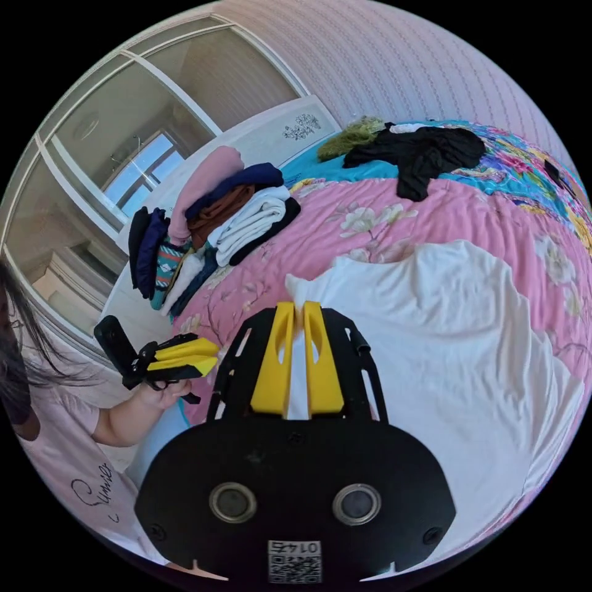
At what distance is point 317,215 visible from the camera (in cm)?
41.0

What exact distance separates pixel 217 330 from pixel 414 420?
15.36 inches

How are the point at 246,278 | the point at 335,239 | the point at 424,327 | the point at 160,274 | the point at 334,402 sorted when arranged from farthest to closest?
1. the point at 160,274
2. the point at 246,278
3. the point at 335,239
4. the point at 424,327
5. the point at 334,402

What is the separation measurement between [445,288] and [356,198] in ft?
1.024

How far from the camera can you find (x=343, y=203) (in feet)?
1.253

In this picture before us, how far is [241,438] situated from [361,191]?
50.6 cm

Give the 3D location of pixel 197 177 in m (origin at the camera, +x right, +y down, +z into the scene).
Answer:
(-0.262, -0.327, 0.339)

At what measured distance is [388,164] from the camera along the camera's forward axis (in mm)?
392

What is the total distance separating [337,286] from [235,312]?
228 mm

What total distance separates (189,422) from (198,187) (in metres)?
0.574

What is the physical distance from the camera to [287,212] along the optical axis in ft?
1.503

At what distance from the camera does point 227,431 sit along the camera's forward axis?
0.145ft

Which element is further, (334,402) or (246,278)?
(246,278)

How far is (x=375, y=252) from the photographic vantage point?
0.263 metres

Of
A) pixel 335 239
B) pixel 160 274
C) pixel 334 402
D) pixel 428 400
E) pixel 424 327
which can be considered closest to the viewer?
pixel 334 402

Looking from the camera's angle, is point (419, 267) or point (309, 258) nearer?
point (419, 267)

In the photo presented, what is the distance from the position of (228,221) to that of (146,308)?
98.5 cm

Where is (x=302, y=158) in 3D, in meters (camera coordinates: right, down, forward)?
(0.032, -0.926, 0.893)

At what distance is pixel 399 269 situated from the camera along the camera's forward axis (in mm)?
223

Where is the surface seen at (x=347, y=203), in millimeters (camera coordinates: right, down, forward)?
(122, -243, 375)

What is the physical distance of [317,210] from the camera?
422 millimetres

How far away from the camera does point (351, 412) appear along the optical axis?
55 millimetres

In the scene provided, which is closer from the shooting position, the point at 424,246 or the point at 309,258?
the point at 424,246
